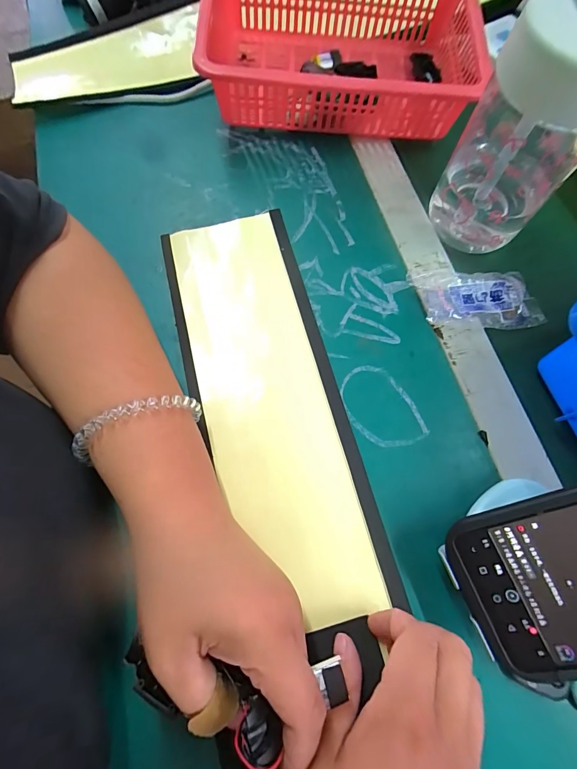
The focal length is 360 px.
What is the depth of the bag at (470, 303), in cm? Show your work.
Endpoints: (408, 276), (545, 321)
True size ≈ 11.8 cm
Size in pixels = √((545 − 408)² + (321 − 276)²) = 144 px
Distance = focal length × true size ÷ size in pixels = 360 × 11.8 ÷ 144 = 29.5 cm
